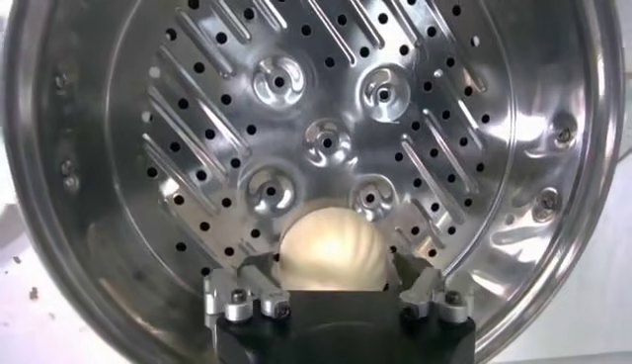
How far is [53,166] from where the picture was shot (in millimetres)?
154

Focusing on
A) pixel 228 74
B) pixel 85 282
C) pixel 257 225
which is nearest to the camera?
pixel 85 282

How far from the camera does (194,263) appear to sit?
223 millimetres

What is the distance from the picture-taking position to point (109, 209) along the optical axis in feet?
0.630

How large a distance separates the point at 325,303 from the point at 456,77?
0.179 m

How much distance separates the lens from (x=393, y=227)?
0.796ft

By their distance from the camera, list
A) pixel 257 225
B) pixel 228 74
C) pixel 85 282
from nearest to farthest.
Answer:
pixel 85 282, pixel 228 74, pixel 257 225

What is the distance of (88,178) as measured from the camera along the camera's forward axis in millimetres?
180

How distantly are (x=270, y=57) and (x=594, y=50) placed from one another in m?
0.182

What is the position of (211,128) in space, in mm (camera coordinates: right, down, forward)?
(-70, -36, 210)

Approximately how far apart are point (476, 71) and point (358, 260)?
0.159m

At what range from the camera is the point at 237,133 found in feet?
0.699

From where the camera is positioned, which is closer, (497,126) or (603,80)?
(603,80)

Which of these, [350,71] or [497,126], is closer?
[350,71]

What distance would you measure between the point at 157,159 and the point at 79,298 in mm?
89

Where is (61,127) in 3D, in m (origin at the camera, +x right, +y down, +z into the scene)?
(-0.129, -0.028, 0.160)

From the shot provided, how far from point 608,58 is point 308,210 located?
19.1 cm

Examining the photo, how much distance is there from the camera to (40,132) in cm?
14.6

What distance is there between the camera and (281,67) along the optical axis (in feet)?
0.682

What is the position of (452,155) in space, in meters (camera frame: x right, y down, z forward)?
(0.100, -0.021, 0.241)

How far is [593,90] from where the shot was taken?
178 millimetres

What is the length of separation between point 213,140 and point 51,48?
0.091 m
